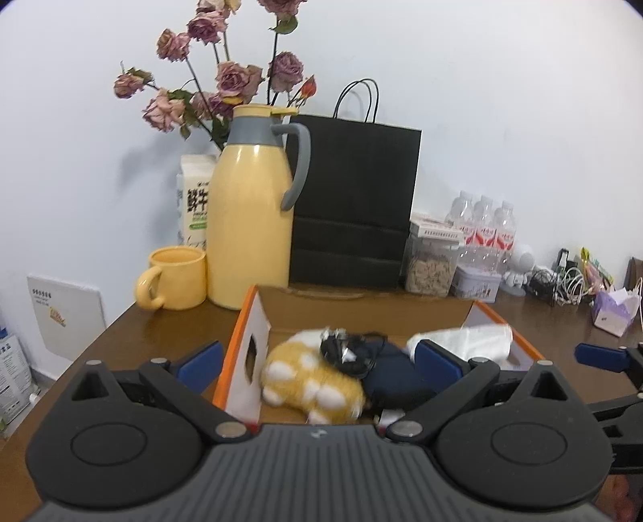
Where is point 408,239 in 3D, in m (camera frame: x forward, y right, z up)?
(0.590, 0.180, 0.059)

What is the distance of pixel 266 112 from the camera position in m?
0.391

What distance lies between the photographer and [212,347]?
0.124 m

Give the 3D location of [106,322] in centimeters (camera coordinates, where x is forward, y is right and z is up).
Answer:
(77.1, -68.0, -17.3)

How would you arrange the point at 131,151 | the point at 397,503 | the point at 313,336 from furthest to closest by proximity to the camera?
the point at 131,151
the point at 313,336
the point at 397,503

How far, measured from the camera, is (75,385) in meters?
0.064

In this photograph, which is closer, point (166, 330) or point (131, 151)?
point (166, 330)

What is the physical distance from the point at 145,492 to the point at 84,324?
3.489 feet

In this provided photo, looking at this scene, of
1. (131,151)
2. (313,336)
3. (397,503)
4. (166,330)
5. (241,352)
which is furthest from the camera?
(131,151)

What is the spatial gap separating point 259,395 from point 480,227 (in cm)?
61.9

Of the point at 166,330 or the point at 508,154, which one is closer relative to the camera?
the point at 166,330

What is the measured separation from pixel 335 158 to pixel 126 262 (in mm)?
619

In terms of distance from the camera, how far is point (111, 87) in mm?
549

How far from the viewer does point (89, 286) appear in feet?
2.400

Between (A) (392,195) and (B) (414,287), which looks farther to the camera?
(B) (414,287)

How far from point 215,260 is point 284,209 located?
13.2 centimetres

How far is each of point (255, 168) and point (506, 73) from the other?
692 millimetres

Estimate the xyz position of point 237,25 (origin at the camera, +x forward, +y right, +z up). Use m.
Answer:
(0.515, -0.193, 0.574)

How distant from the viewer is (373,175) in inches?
21.25

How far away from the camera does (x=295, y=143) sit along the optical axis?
527 mm

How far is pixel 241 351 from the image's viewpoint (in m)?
0.263

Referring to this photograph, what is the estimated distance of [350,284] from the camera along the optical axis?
0.600 metres

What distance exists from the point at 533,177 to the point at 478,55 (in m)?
0.355
